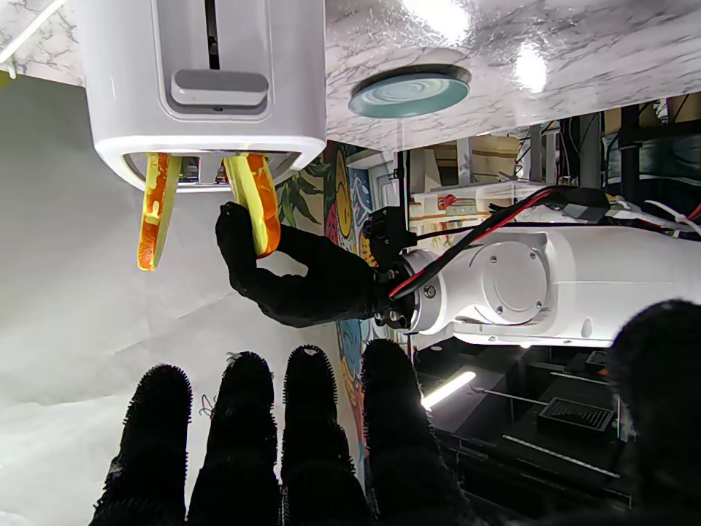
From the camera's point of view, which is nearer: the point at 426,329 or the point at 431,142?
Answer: the point at 426,329
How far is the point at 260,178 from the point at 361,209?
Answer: 122.8 centimeters
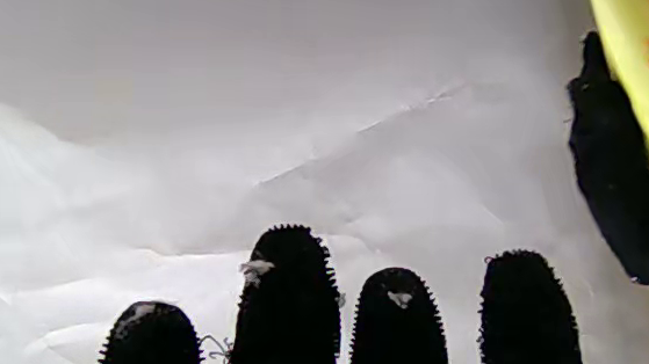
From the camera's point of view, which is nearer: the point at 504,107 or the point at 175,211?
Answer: the point at 175,211
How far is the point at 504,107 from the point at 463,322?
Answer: 28.9 centimeters
